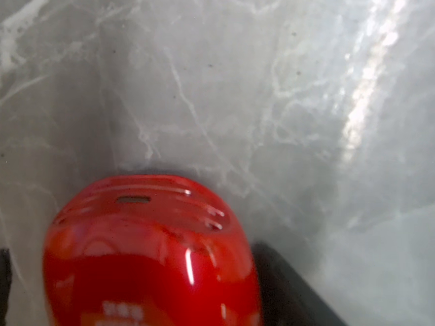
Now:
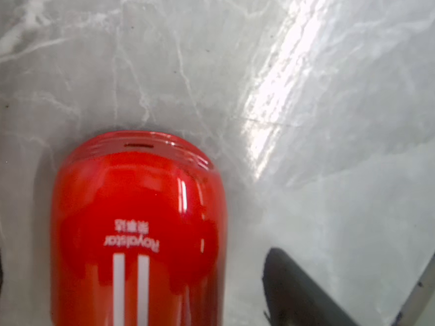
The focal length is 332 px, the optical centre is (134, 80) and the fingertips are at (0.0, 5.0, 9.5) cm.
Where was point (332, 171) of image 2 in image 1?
[416, 205]
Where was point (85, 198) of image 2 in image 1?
[69, 274]
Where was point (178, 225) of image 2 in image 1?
[181, 308]
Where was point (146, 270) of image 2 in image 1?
out of view
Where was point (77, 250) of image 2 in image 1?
out of view
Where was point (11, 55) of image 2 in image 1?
out of view
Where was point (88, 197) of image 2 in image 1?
[71, 273]
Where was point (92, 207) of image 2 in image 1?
[76, 285]
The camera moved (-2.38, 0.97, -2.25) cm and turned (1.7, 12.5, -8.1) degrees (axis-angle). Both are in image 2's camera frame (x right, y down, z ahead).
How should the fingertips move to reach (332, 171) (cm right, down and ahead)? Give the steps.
Match in image 1: (416, 205)
Lens distortion: small
Without the rotation = (416, 205) rotated by (-1.7, -12.5, 8.1) degrees = (295, 228)
Disparity in y = 228 − 171 = 57 px
Pixels from centre = 228 − 80 = 148 px
Depth = (focal length × move down − pixels from centre × move ahead) / disparity = (332 × 0.97 − 148 × (-2.25)) / 57 = (322.04 − (-333)) / 57 = 655.04 / 57 = 11.5 cm
Right of the camera ≈ 6.9 cm
Down from the camera ≈ 3.0 cm
From the fingertips = (right, down, depth) − fingertips = (6.9, 3.0, 11.5) − (0.0, 5.0, 9.5) = (6.9, -2.0, 2.0) cm
Would the fingertips close on that exact spot? no
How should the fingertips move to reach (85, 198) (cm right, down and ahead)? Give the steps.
Match in image 1: (69, 274)
Lens distortion: small
Without the rotation = (69, 274) rotated by (-1.7, -12.5, 8.1) degrees = (-44, 286)
Disparity in x = -44 − 85 = -129 px
Pixels from centre = -44 − 134 = -178 px
Depth = (focal length × move right − pixels from centre × move ahead) / disparity = (332 × (-2.38) − (-178) × (-2.25)) / (-129) = (-790.16 − 400.5) / (-129) = -1190.66 / (-129) = 9.2 cm
Right of the camera ≈ -1.4 cm
Down from the camera ≈ 3.1 cm
From the fingertips = (right, down, depth) − fingertips = (-1.4, 3.1, 9.2) − (0.0, 5.0, 9.5) = (-1.4, -1.9, -0.3) cm
Would the fingertips close on that exact spot? no
